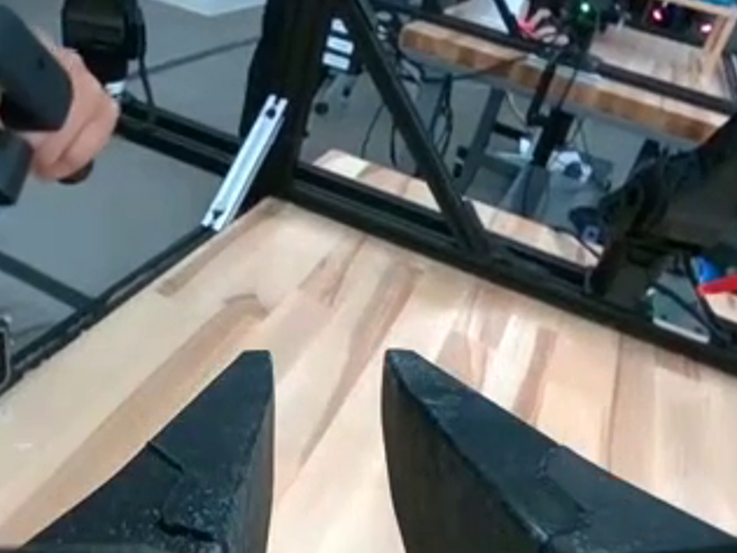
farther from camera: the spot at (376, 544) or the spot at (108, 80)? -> The spot at (108, 80)
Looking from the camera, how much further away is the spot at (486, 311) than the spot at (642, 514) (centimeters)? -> 65.4 centimetres
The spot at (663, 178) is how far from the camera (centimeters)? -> 68.7 centimetres
